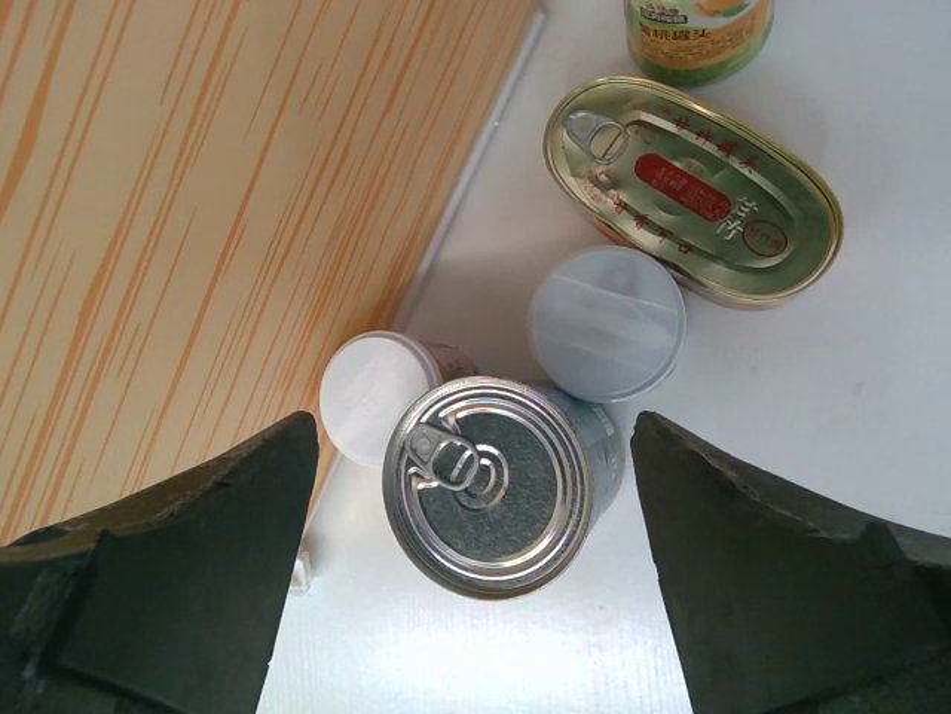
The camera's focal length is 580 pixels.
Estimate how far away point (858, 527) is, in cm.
7.8
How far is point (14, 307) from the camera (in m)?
0.160
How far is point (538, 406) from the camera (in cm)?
21.8
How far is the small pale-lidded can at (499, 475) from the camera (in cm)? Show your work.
True size ≈ 8.6 cm
Edge pixels: (448, 588), (540, 385)
Size in pixels = √((540 - 448)² + (588 - 385)²) = 223 px
Depth = focal length · true size / size in pixels = 580 · 8.6 / 223 = 22.4 cm
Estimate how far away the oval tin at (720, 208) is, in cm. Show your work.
True size ≈ 14.4 cm
Edge pixels: (557, 107), (823, 272)
Size in pixels = √((823 - 557)² + (272 - 107)²) = 313 px
Depth = focal length · true size / size in pixels = 580 · 14.4 / 313 = 26.7 cm
